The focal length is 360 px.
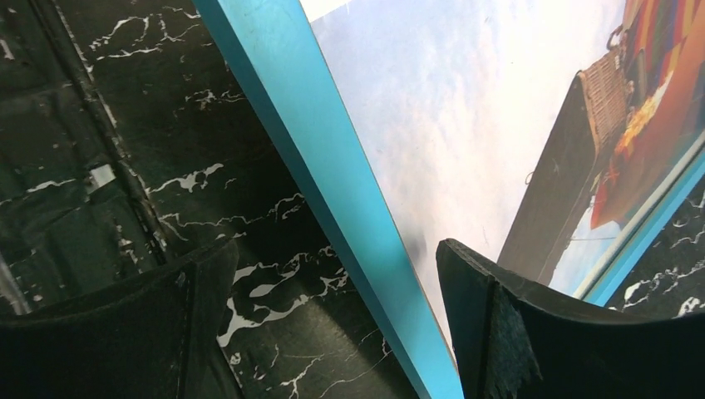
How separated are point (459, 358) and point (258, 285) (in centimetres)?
13.8

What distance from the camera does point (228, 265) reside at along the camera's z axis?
0.474 feet

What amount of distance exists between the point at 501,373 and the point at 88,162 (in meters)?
0.222

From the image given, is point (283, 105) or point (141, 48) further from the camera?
point (141, 48)

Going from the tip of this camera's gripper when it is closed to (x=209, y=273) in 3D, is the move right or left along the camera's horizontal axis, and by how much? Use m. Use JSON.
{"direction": "left", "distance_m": 0.042}

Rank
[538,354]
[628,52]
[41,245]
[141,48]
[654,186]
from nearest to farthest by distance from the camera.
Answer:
[538,354] < [41,245] < [141,48] < [628,52] < [654,186]

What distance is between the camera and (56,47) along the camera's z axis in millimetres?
196

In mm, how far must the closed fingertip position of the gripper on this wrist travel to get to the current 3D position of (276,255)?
90

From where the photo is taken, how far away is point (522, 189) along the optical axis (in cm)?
19.9

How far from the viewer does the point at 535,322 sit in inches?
2.87

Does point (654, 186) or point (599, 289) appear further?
point (654, 186)

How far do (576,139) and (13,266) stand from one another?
32.3 cm

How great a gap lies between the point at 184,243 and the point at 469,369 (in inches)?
6.67

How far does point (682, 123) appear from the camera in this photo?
331 millimetres

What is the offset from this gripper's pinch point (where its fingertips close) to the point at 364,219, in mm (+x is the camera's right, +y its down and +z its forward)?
(12, -12, -26)

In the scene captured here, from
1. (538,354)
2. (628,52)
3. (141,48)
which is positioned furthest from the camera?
(628,52)

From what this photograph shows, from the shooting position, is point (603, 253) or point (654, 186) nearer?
point (603, 253)

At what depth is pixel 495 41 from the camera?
15.7cm

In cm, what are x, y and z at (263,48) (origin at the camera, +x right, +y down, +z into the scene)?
(-2.3, -3.9, 9.1)

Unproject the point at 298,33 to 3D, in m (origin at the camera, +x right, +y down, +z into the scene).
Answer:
(-0.015, -0.046, 0.096)

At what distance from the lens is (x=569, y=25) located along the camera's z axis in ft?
0.614

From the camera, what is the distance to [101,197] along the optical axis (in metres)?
0.198

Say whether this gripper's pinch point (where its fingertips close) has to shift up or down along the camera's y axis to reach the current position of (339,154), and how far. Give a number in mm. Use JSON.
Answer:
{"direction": "up", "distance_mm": 33}

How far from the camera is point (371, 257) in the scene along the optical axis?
0.128 meters

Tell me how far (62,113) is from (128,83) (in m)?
0.037

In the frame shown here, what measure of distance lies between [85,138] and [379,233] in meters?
0.178

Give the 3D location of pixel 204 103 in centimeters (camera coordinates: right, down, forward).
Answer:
(-9.1, -6.1, 22.0)
